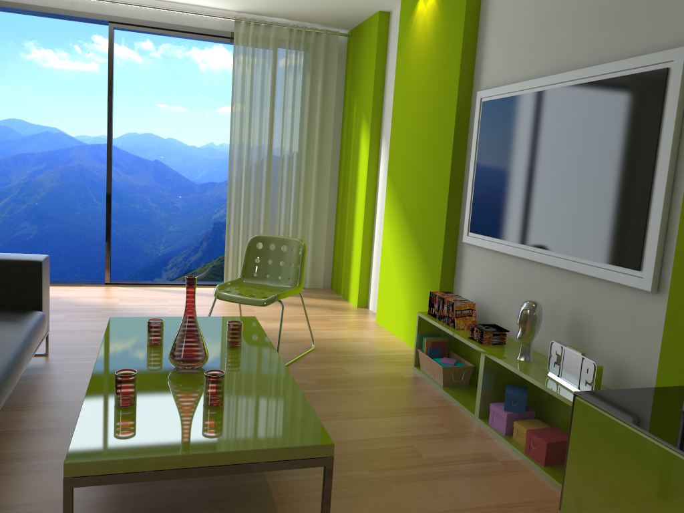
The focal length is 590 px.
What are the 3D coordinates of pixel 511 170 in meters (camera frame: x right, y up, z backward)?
(0.93, 0.47, -3.27)

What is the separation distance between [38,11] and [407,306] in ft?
13.3

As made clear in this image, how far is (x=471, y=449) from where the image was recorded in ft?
8.97

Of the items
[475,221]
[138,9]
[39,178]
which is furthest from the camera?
[39,178]

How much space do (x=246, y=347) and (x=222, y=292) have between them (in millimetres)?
964

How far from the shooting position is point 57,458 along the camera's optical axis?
7.86ft

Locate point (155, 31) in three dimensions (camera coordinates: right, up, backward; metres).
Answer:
(-1.73, 2.09, -5.48)

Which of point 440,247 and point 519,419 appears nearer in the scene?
point 519,419

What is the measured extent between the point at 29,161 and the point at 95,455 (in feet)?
34.1

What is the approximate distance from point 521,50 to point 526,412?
76.1 inches

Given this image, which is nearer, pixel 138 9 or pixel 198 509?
pixel 198 509

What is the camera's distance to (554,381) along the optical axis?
103 inches

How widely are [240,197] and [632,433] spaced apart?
466 centimetres

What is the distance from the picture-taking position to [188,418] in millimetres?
2043

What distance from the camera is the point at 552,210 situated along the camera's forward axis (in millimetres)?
2922

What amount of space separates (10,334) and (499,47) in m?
3.03

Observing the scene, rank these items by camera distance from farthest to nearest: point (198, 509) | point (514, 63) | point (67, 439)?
point (514, 63) → point (67, 439) → point (198, 509)

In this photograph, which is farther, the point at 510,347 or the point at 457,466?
the point at 510,347

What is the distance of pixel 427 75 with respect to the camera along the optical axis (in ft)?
13.7

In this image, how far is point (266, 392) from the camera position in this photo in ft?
7.65

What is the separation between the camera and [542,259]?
2.98m

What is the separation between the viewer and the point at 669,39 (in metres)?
2.31

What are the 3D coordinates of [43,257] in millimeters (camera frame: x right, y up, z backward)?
(-1723, -6, -3423)
